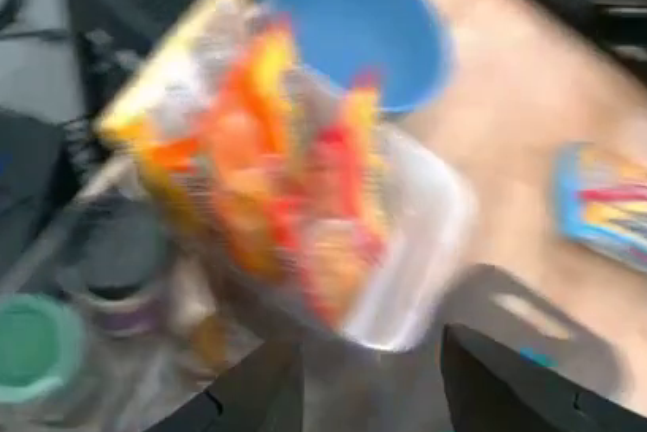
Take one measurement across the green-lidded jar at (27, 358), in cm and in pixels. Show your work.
Real size: about 4.4 cm
Endpoints: (9, 407), (50, 299)
Size in pixels = sqrt((50 - 9)^2 + (407 - 299)^2) = 116 px
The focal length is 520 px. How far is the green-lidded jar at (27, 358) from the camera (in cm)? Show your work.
Depth = focal length * real size / size in pixels = 520 * 4.4 / 116 = 19.7 cm
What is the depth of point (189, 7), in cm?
75.1
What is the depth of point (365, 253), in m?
0.330
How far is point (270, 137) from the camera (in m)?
0.298
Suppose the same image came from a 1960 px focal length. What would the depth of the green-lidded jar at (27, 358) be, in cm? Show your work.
Depth = focal length * real size / size in pixels = 1960 * 4.4 / 116 = 74.3 cm
